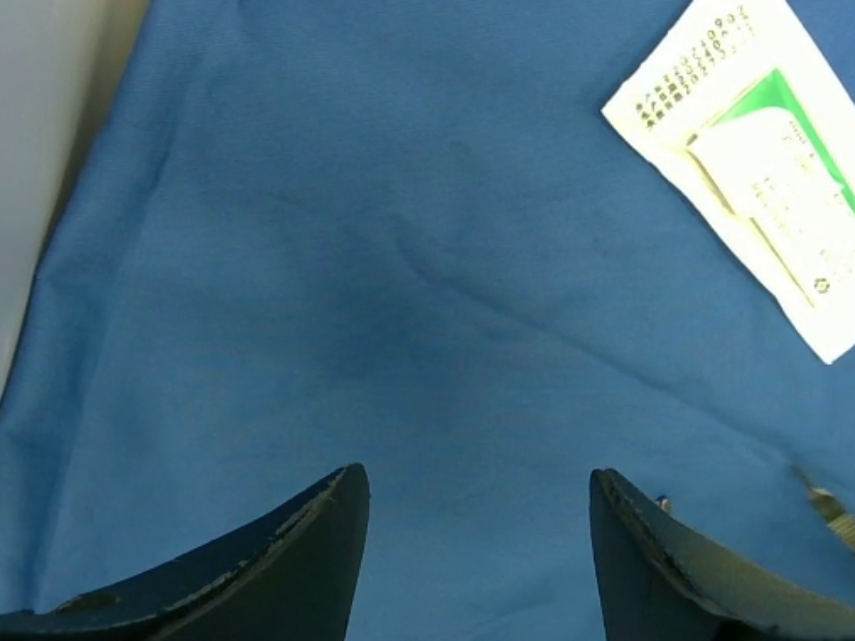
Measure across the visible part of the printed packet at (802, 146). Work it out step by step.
Physical size ≈ 5.9 cm
Opposite edges: (711, 228), (852, 102)
Size in the image = sqrt((852 - 711)^2 + (228 - 102)^2) = 189 px
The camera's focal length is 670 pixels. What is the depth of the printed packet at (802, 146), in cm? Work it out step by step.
Depth = focal length * physical size / size in the image = 670 * 5.9 / 189 = 20.9 cm
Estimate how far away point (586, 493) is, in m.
0.258
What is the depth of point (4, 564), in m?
0.187
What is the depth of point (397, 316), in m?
0.219
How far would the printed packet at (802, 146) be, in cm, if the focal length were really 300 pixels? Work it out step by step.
Depth = focal length * physical size / size in the image = 300 * 5.9 / 189 = 9.4 cm
